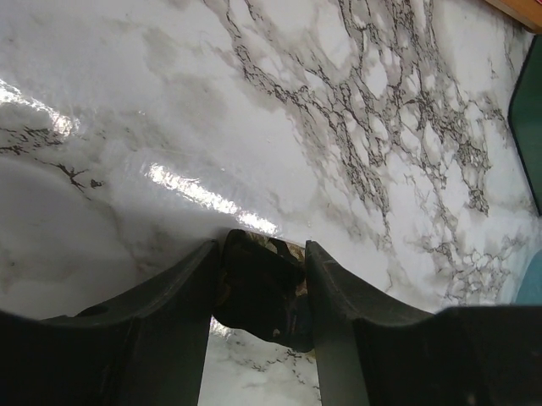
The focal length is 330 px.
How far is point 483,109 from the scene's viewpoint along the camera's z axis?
1.046ft

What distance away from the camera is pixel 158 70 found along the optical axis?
126mm

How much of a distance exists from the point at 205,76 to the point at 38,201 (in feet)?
0.257

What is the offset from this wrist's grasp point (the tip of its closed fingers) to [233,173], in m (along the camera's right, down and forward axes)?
(-0.012, -0.034, 0.005)

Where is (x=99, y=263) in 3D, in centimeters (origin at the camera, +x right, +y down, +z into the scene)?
(-6.5, 2.1, 12.4)

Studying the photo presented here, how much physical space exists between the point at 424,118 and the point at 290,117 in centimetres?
13.8

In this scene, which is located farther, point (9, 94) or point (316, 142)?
point (316, 142)

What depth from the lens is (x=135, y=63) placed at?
121 mm

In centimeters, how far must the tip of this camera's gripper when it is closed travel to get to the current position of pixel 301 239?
4.6

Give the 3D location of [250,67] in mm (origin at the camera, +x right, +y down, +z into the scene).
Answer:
(-11, -64, 151)

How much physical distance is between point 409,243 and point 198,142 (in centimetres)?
19.9

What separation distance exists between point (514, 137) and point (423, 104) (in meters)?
0.215

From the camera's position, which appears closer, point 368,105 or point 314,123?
point 314,123

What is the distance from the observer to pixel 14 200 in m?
0.105

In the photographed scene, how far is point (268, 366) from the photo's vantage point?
189 mm

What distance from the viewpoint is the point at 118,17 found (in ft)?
0.378

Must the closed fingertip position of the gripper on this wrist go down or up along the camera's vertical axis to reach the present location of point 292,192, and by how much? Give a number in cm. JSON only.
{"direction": "up", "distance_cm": 2.7}

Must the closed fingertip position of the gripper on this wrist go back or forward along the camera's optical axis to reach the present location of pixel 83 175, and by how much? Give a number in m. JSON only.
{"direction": "back", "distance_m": 0.033}

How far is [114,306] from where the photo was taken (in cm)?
7.8

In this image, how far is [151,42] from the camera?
0.403 ft

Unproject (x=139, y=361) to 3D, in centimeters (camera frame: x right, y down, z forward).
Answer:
(-2.6, 3.0, 6.4)

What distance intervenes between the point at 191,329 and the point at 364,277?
161 mm

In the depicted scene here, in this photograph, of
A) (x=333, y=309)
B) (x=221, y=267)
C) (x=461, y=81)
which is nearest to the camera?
(x=333, y=309)

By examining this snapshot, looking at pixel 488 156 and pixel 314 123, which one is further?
pixel 488 156

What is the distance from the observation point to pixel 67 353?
0.047 metres

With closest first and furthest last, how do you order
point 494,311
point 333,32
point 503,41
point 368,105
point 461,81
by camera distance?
point 494,311
point 333,32
point 368,105
point 461,81
point 503,41

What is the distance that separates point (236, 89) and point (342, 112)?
73mm
